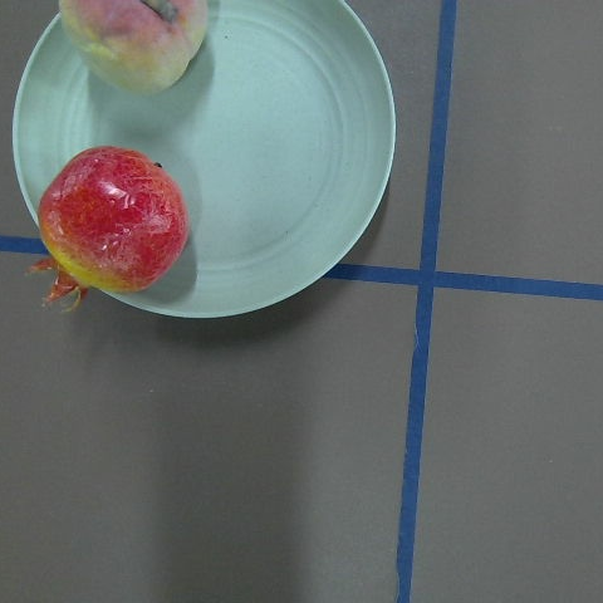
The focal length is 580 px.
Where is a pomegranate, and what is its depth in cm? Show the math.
Position in the image: (111, 212)
Endpoints: (85, 149), (121, 292)
Apparent size = sqrt((121 - 85)^2 + (292 - 149)^2) = 147 px
True size: about 7.8 cm
Depth = focal length * true size / apparent size = 580 * 7.8 / 147 = 30.8 cm
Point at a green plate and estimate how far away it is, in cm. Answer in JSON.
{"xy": [273, 132], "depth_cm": 37.5}
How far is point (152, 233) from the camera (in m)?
0.308
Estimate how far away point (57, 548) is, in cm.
36.4
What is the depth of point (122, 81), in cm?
33.5
